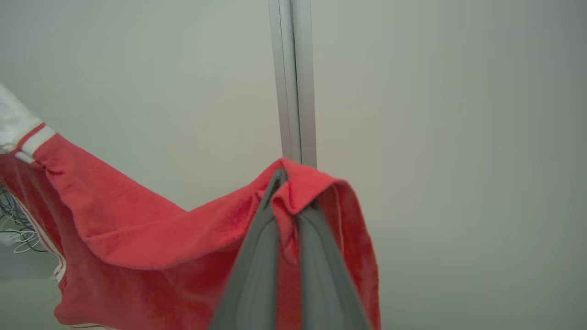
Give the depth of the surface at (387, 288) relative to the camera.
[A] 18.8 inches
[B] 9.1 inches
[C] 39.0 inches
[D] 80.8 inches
A
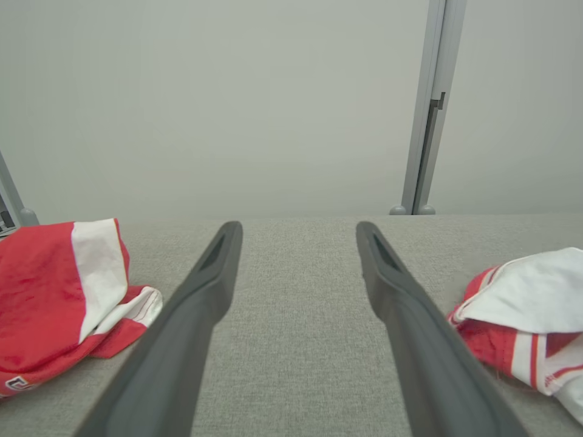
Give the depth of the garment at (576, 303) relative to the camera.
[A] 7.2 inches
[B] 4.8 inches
A
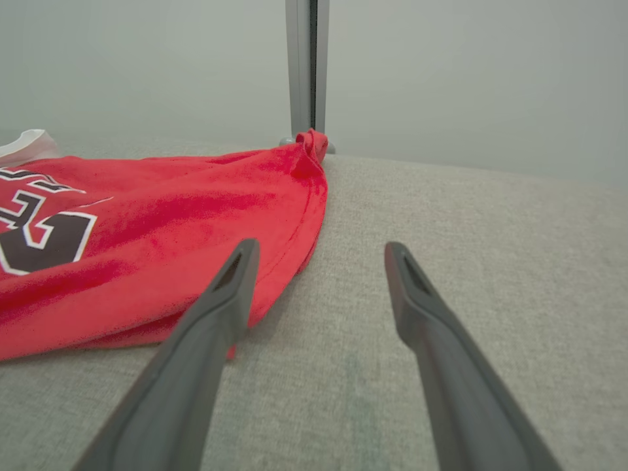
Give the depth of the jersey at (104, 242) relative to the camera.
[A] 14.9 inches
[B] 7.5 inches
B
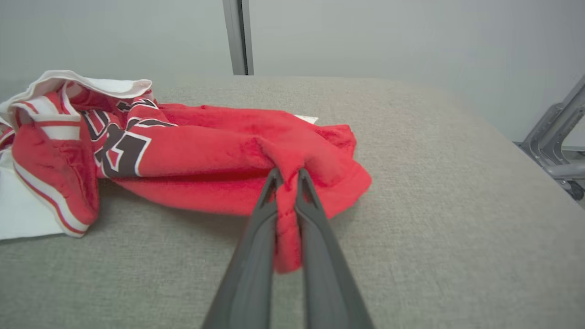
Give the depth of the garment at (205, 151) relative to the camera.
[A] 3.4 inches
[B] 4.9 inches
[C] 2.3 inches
B
